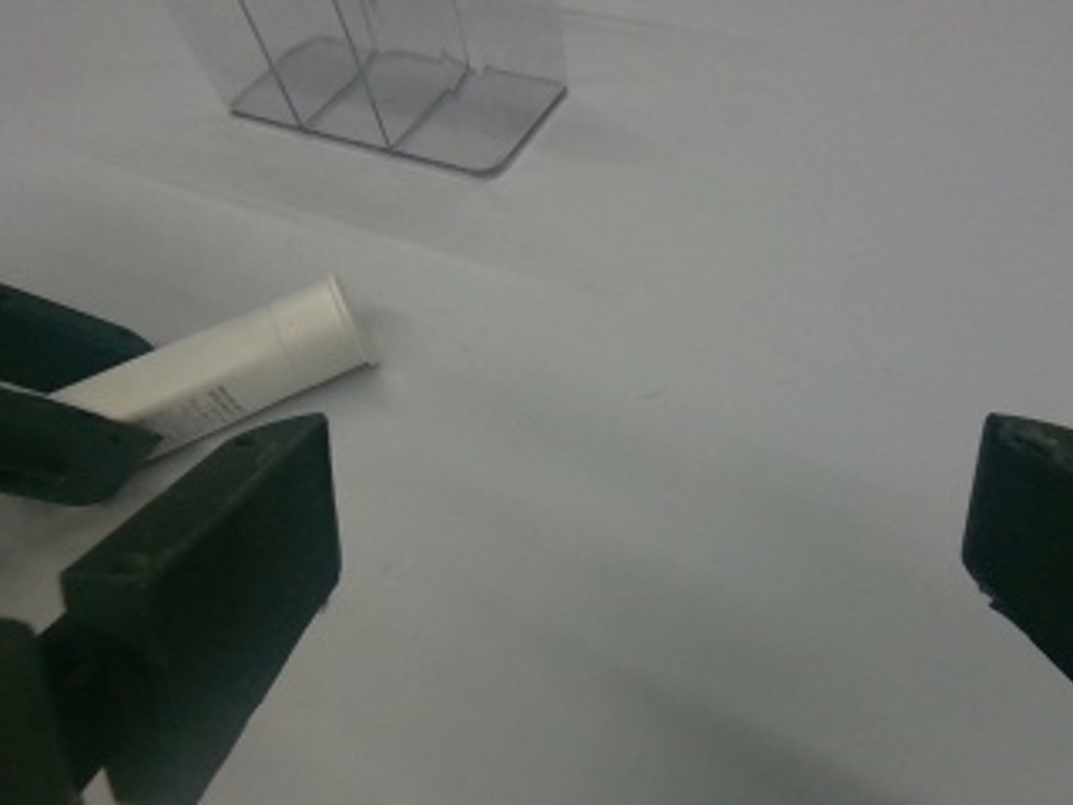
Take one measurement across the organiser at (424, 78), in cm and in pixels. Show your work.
True size ≈ 13.2 cm
Opposite edges: (216, 87), (565, 87)
Size in the image = 565 - 216 = 349 px
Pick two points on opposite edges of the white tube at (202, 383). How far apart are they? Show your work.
True size ≈ 5.9 cm
Opposite edges: (119, 419), (350, 320)
Size in the image = √((350 - 119)² + (419 - 320)²) = 251 px
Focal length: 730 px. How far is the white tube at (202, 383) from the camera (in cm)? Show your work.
Depth = focal length · true size / size in the image = 730 · 5.9 / 251 = 17.2 cm
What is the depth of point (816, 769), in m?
0.14
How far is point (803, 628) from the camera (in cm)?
15.0
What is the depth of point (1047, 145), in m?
0.23
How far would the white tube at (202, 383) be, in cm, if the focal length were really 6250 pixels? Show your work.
Depth = focal length · true size / size in the image = 6250 · 5.9 / 251 = 146.9 cm
